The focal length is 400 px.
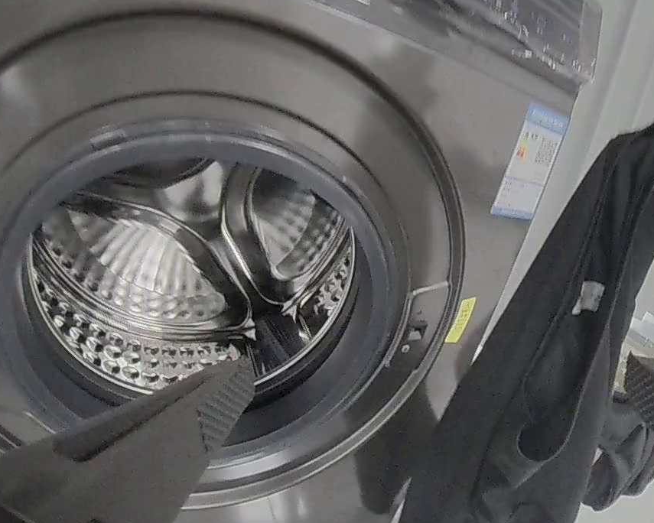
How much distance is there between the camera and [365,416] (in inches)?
17.63

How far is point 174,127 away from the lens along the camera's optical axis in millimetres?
240

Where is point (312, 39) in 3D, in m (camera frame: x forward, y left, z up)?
(0.231, 0.015, 0.139)

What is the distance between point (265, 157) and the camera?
267 millimetres

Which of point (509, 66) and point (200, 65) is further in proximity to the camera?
point (509, 66)

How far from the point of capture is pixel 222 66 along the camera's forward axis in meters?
0.232

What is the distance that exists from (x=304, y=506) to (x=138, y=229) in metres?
0.429

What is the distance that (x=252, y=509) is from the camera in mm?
458

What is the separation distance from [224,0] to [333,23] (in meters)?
0.071

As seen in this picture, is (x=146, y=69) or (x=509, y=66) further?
(x=509, y=66)

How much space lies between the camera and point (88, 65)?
0.686 ft

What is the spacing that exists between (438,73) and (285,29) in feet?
0.392

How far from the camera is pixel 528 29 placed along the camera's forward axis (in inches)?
10.18

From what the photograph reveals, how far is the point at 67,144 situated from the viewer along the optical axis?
0.752 feet

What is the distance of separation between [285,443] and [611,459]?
0.482m

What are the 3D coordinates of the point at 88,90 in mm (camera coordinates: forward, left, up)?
(218, 151, 93)

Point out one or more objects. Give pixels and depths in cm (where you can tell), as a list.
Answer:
- drum [154,265]: 60.6 cm
- hanging garment [555,325]
